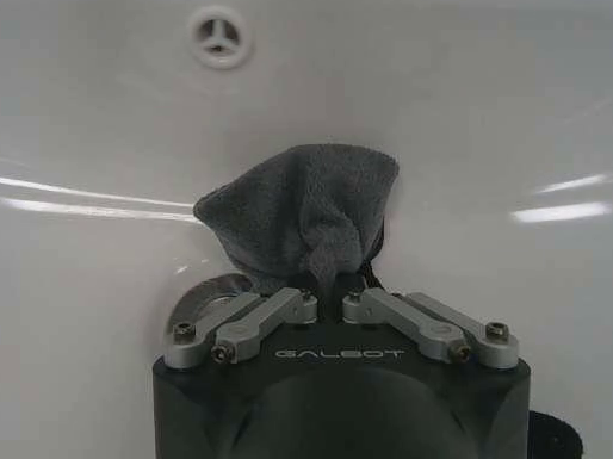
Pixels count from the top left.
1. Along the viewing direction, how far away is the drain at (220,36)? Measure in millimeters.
210 millimeters
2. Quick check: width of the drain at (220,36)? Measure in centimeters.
2.8 centimeters
